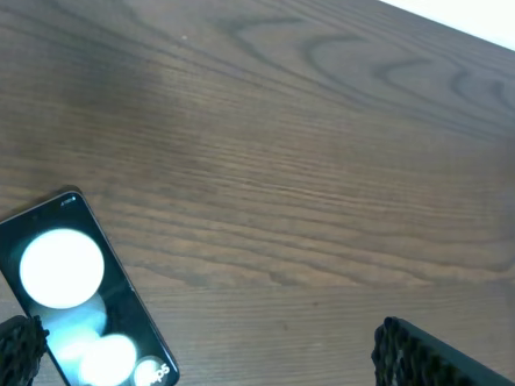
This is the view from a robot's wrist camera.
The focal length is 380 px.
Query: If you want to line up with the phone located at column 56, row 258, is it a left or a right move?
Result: left
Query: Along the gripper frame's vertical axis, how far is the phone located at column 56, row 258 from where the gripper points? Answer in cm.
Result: down 7.7 centimeters
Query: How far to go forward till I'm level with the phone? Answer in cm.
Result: approx. 15.0 centimeters
